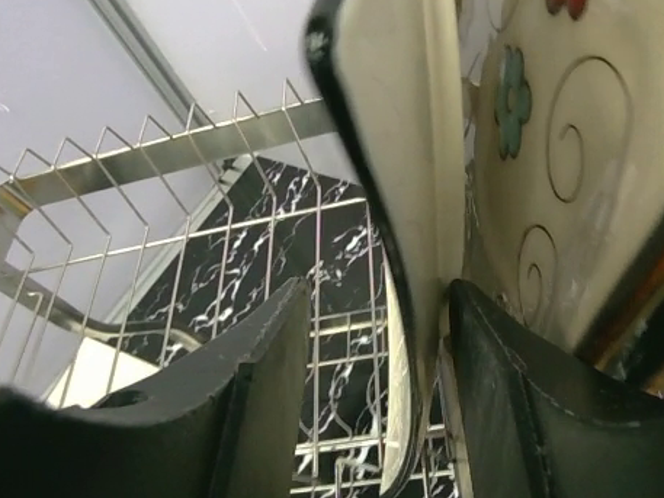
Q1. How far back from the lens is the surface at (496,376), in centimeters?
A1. 9.0

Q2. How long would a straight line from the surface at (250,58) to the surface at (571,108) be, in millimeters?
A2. 616

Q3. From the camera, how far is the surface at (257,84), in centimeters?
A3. 71.4

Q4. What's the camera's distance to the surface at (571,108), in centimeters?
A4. 11.0

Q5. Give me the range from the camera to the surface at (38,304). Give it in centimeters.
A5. 41.2

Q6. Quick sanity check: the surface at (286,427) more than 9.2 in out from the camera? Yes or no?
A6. no

